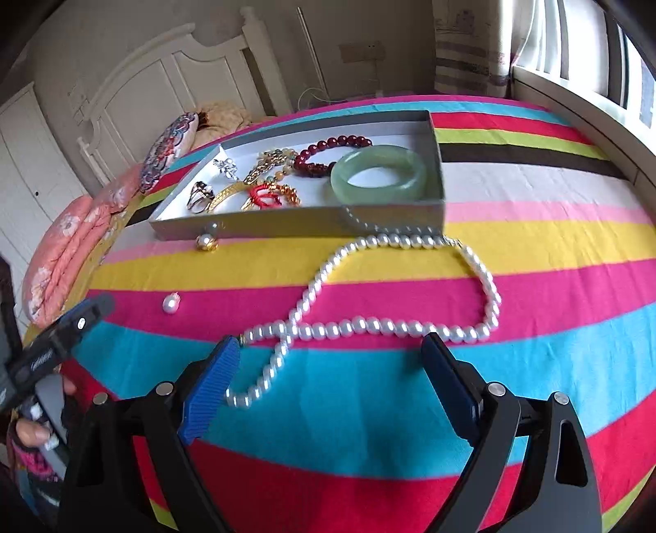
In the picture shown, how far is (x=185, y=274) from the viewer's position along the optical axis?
202 millimetres

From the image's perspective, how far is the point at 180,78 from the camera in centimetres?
76.1

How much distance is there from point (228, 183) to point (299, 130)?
11.1 centimetres

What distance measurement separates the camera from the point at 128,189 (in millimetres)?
949

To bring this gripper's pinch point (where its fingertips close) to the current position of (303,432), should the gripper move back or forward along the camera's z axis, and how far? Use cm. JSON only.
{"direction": "back", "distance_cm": 2.3}

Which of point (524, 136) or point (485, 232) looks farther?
point (524, 136)

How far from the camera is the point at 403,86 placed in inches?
32.28

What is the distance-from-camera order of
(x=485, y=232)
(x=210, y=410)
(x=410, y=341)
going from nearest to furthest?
(x=210, y=410), (x=410, y=341), (x=485, y=232)

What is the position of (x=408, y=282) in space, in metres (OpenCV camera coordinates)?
(0.046, 0.006, 0.144)

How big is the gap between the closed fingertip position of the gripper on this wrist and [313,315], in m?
0.023

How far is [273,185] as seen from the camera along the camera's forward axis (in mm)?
225

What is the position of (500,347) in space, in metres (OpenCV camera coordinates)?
(0.088, 0.039, 0.105)

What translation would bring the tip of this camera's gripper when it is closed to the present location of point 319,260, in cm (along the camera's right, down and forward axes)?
(-0.8, -4.4, 4.2)

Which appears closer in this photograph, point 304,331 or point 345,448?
point 345,448

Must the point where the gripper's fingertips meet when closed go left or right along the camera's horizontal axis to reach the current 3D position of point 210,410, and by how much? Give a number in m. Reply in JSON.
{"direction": "left", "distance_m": 0.046}

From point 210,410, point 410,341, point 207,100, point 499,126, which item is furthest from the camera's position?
point 207,100

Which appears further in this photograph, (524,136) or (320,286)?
(524,136)

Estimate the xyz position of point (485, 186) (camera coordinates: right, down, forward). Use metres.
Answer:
(0.132, -0.072, 0.177)

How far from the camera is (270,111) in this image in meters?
0.945

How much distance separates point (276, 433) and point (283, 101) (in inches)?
44.90

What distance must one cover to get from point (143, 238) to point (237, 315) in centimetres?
24.5

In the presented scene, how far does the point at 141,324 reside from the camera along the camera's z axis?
18.0 centimetres

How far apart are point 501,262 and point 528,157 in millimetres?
169

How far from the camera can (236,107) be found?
889 mm

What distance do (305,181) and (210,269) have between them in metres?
0.120

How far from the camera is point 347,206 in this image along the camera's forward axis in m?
0.150

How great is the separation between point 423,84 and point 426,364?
113.0 cm
